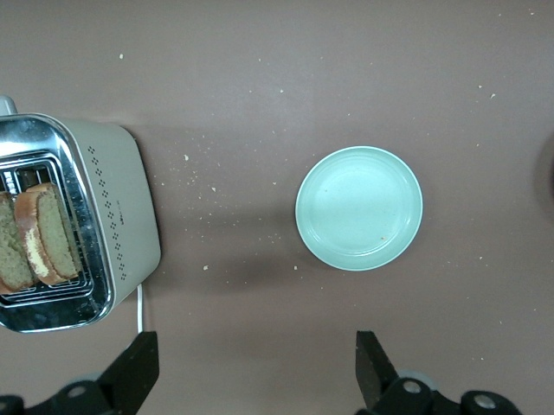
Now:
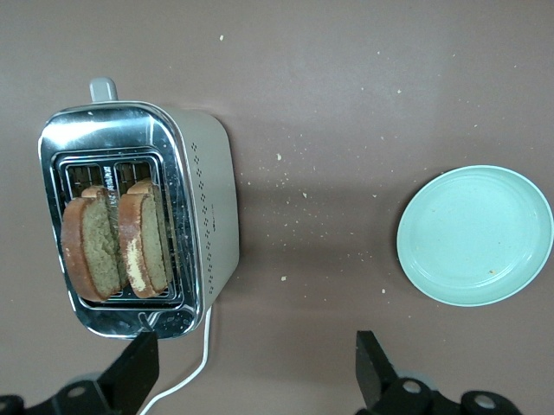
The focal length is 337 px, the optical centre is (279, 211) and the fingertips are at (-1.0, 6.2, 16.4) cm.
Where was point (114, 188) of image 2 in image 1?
[16, 191]
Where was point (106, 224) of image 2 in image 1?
[12, 224]
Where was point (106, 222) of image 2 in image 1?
[12, 222]
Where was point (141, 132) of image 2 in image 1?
[35, 139]
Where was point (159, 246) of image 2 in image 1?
[64, 238]
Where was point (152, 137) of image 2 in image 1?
[47, 142]
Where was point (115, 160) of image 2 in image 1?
[15, 166]
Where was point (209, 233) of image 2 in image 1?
[116, 226]
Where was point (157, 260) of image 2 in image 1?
[63, 250]
